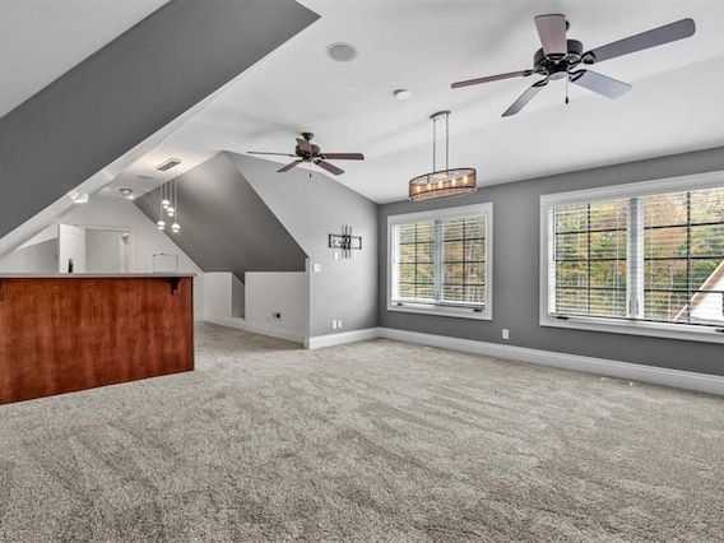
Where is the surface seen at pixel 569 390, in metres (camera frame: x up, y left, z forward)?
(-1.18, -2.06, 3.75)

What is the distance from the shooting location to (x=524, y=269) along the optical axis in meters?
5.03

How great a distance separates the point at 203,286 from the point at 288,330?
3.65m

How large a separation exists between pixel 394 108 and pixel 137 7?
7.03ft

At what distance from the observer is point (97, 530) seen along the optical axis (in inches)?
68.2

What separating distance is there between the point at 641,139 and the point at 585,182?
813 mm

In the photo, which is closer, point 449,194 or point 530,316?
point 449,194

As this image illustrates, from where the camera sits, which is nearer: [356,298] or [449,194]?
[449,194]

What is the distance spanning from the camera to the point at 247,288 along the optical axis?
7532 millimetres

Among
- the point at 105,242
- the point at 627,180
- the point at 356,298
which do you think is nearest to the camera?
the point at 627,180

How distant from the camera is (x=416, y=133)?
14.0 ft

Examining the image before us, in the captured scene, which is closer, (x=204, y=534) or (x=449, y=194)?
(x=204, y=534)

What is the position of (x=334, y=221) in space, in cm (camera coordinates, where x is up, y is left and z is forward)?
(81, 44, 613)

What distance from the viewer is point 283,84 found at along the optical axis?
10.4ft

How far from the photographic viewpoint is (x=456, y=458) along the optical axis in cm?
239

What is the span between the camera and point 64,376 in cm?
369

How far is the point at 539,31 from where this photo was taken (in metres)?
2.04

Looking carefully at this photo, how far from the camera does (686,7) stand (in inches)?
86.8

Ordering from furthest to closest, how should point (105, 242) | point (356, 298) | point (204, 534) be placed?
point (105, 242)
point (356, 298)
point (204, 534)

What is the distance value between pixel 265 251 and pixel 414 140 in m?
3.22

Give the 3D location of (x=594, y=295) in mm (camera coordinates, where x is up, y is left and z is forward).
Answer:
(-277, -2761, 4474)

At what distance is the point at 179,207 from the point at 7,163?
5095 millimetres

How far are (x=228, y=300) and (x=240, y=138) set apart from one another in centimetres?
458
